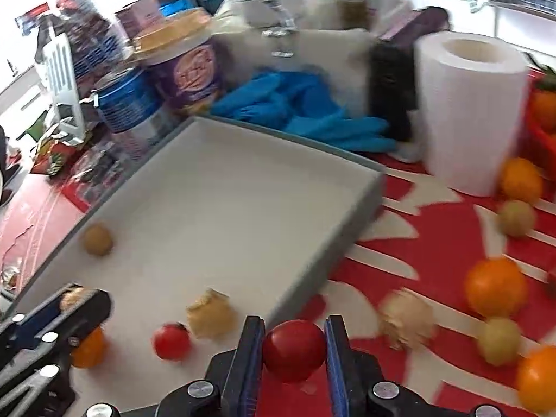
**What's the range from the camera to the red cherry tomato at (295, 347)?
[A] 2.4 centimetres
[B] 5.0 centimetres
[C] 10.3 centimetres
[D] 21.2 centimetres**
[C] 10.3 centimetres

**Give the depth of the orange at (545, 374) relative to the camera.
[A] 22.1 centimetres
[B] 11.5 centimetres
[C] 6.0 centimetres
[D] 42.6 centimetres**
[B] 11.5 centimetres

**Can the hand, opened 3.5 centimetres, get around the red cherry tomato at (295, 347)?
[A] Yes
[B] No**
[A] Yes

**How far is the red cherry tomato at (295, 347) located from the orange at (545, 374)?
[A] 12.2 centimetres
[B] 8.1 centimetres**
[A] 12.2 centimetres

